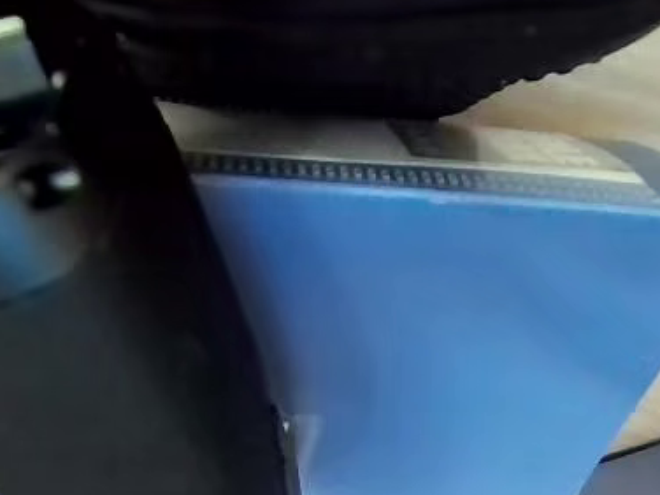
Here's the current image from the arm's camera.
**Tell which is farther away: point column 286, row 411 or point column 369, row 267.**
point column 286, row 411

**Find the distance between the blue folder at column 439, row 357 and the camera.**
~8.4 cm

